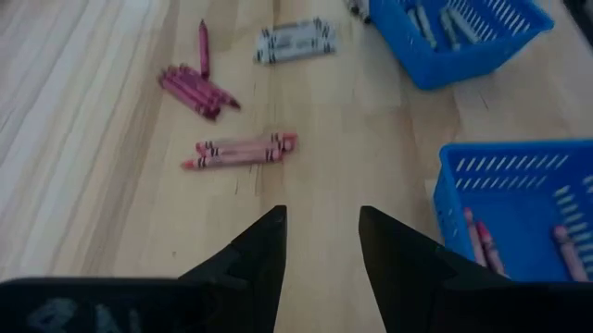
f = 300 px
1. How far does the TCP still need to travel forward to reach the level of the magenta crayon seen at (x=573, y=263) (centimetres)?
7.7cm
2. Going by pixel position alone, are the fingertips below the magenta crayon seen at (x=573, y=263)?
no
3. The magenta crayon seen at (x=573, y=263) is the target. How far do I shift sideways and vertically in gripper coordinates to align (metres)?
0.182m to the right; 0.078m down
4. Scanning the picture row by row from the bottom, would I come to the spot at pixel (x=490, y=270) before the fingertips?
yes
